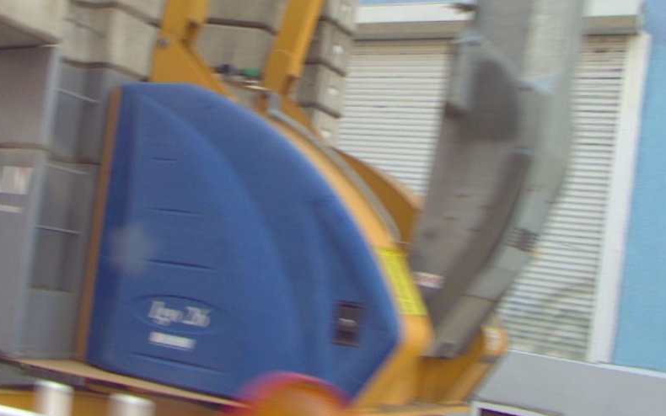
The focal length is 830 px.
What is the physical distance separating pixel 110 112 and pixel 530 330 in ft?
14.8

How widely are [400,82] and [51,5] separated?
477 cm

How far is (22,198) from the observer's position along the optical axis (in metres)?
3.65

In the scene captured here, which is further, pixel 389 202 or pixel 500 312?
pixel 389 202

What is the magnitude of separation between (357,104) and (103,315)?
4831 millimetres

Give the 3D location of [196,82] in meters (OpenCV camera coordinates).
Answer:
(-0.67, -0.59, 4.06)

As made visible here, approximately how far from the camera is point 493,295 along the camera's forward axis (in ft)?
12.6

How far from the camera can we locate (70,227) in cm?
397

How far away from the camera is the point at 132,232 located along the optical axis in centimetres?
363

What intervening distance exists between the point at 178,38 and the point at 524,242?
1.94 metres

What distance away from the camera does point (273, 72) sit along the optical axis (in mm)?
5094

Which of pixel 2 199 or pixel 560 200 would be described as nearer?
pixel 2 199

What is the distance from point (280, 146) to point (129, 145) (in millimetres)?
764

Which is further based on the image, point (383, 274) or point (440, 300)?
point (440, 300)

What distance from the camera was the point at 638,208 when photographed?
7.09m

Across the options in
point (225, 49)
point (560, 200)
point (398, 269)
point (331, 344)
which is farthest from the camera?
point (225, 49)

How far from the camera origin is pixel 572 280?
7178 mm

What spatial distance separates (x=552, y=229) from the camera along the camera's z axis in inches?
158

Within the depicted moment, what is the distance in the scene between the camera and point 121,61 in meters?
4.06

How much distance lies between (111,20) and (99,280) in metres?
1.22

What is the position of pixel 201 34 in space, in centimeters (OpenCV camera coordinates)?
(-70, -88, 438)

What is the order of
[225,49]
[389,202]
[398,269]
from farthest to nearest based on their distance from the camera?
[225,49], [389,202], [398,269]

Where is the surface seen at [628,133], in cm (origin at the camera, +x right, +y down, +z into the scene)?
(237, -57, 719)
